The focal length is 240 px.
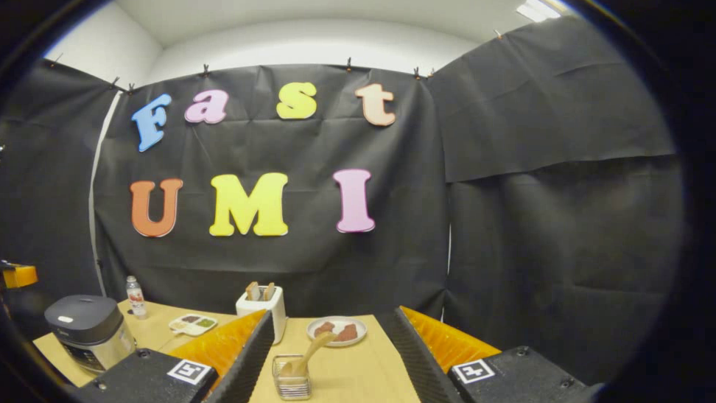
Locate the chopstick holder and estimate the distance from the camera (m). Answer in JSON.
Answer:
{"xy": [291, 385], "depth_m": 0.325}

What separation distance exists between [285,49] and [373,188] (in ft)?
3.82

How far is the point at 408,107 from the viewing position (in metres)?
1.19

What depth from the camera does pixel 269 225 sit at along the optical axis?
0.96m

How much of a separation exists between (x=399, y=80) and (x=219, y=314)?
1677 millimetres

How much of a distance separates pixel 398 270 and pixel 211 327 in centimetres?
83.8

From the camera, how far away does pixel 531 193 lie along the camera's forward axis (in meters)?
0.69

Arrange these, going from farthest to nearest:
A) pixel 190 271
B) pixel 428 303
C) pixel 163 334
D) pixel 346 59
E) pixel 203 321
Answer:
pixel 346 59
pixel 428 303
pixel 190 271
pixel 203 321
pixel 163 334

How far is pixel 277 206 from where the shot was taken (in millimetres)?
986

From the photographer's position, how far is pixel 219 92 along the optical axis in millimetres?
983

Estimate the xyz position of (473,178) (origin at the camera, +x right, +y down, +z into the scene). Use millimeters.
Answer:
(520, -124, 971)

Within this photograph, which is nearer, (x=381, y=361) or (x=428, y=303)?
(x=381, y=361)

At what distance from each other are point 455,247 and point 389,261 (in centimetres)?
33.1

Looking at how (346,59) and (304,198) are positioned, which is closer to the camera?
(304,198)

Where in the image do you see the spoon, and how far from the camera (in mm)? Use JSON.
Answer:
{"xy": [316, 342], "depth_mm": 390}

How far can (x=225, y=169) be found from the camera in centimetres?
95.3

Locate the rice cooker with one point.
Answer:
[88, 326]

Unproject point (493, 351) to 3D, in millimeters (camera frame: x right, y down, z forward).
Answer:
(70, 79, 79)

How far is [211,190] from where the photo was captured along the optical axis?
918 millimetres

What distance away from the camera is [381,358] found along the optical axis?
536 mm
